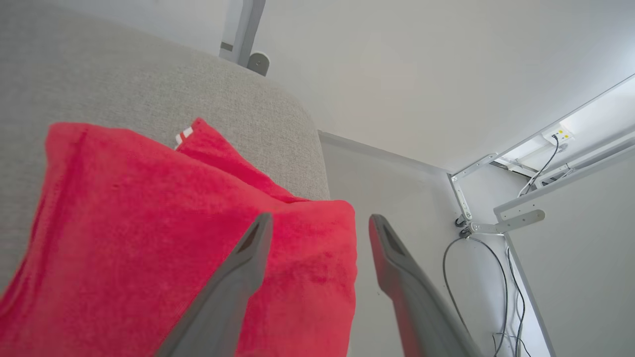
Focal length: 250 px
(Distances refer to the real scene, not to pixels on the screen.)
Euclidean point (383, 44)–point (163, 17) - 17 inches.
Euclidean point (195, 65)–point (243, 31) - 9 inches.
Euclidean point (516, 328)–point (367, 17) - 44 inches.
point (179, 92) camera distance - 10 inches.
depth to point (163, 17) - 15 inches.
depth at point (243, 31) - 19 inches.
